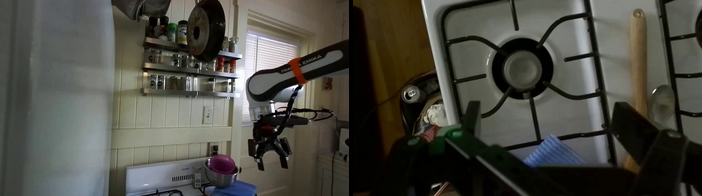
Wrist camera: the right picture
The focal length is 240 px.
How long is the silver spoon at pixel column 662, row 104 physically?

Approximately 6.2 cm

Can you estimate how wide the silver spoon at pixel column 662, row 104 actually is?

Approximately 4.2 cm

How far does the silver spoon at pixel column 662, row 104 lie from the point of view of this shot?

Approximately 37.2 cm

